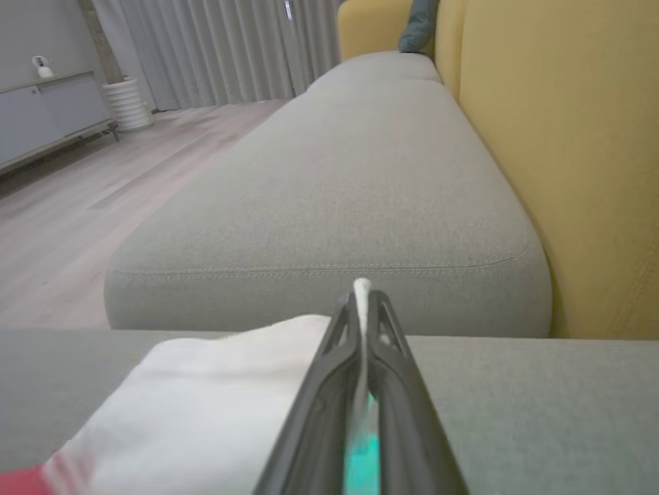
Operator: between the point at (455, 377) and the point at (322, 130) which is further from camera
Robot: the point at (322, 130)
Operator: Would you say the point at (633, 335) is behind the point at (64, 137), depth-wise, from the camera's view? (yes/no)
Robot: no
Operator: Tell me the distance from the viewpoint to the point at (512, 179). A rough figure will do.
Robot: about 53 centimetres
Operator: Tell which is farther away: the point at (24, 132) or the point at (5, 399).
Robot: the point at (24, 132)
